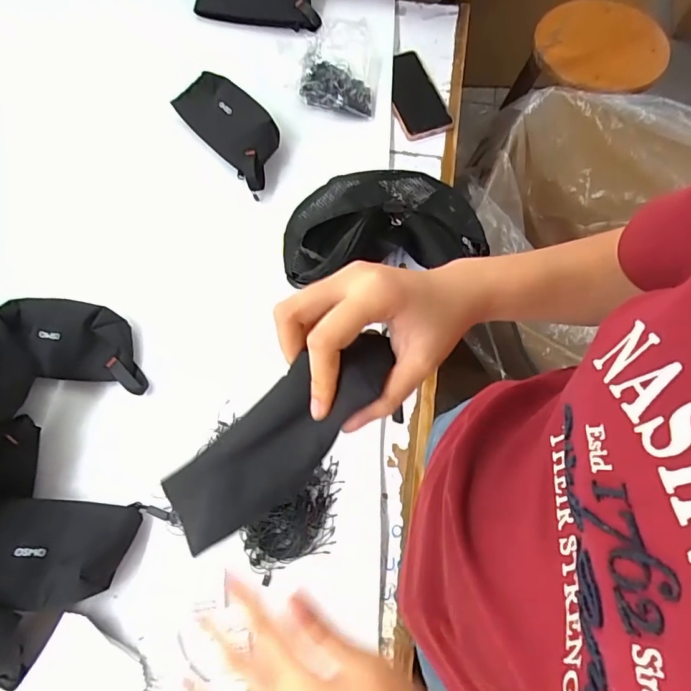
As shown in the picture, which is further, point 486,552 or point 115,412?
point 115,412

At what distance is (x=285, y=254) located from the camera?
592 millimetres

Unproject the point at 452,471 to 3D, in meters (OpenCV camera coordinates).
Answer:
(0.077, 0.091, 0.334)

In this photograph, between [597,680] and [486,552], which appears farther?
[486,552]

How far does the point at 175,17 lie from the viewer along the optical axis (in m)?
0.751

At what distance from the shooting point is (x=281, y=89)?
659 millimetres

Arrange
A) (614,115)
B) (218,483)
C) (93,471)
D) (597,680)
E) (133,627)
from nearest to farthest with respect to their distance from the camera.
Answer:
(597,680)
(218,483)
(133,627)
(93,471)
(614,115)

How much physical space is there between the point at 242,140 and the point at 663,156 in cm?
86.8

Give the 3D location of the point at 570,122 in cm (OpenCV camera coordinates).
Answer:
(46.0, -45.6, 94.6)

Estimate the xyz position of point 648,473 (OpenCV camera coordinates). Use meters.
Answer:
(0.119, 0.050, 0.183)

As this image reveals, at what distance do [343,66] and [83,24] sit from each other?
453 mm

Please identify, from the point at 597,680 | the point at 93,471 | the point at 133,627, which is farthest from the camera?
the point at 93,471

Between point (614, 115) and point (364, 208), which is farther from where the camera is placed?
point (614, 115)

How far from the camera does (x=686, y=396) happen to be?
180mm

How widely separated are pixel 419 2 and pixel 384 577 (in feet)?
2.813

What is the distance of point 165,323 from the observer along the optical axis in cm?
59.0

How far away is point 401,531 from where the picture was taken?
1.650 ft

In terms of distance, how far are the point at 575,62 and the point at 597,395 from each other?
3.431 ft

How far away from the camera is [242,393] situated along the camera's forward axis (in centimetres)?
55.2

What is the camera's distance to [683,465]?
17.5 cm

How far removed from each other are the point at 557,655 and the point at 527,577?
0.039 m

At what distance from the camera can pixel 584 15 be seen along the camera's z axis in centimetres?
96.0

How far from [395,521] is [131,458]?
1.008 feet
